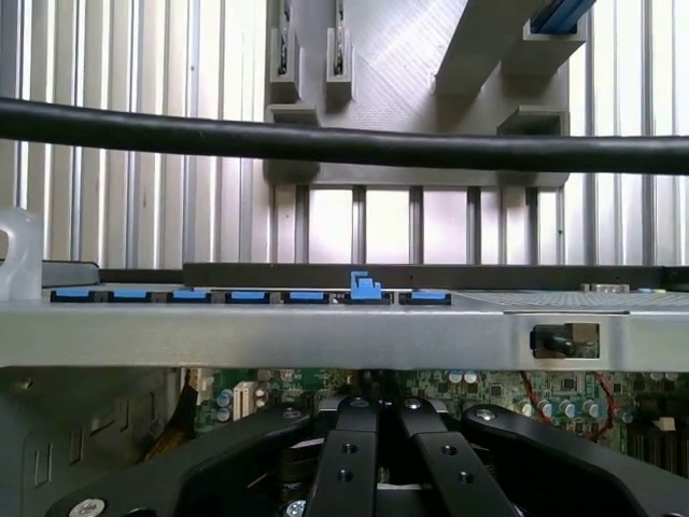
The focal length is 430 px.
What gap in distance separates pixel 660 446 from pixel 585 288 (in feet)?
0.355

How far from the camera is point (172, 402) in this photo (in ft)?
0.847

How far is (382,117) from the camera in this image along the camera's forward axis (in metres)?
0.287

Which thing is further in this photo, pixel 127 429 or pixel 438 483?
pixel 127 429

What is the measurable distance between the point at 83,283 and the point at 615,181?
1.183ft

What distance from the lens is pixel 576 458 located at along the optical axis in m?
0.086

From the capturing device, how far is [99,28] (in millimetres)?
297

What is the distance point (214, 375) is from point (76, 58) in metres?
0.243

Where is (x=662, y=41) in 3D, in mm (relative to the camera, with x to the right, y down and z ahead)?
(223, -155, 293)

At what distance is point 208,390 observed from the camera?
26.2 cm

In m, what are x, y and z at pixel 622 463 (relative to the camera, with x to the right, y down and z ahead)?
(0.056, 0.040, 0.083)

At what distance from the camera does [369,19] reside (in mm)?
289

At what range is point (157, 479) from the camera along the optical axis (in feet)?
0.260

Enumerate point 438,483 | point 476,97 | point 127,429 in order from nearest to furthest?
point 438,483
point 127,429
point 476,97

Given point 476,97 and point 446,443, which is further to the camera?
point 476,97

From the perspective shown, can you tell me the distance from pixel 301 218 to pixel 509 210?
0.143 metres

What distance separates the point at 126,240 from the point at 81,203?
1.65 inches

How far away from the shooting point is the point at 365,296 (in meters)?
0.145

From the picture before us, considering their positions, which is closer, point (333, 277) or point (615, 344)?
point (615, 344)

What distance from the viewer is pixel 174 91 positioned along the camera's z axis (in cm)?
29.4

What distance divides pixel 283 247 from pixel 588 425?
22.7 cm

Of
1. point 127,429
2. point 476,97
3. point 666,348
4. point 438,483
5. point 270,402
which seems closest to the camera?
point 438,483

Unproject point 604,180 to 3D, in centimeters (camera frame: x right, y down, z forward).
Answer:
(18.1, -5.8, 29.1)
